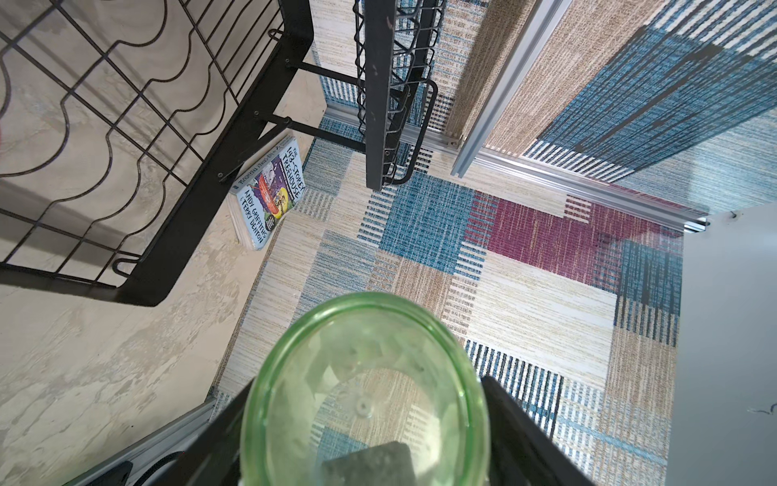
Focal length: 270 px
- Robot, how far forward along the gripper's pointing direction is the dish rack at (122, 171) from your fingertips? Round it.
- Roughly 20 centimetres ahead of the tips.
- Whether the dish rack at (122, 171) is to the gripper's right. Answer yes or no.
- No
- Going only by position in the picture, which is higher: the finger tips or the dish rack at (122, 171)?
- In the picture, the dish rack at (122, 171) appears higher than the finger tips.
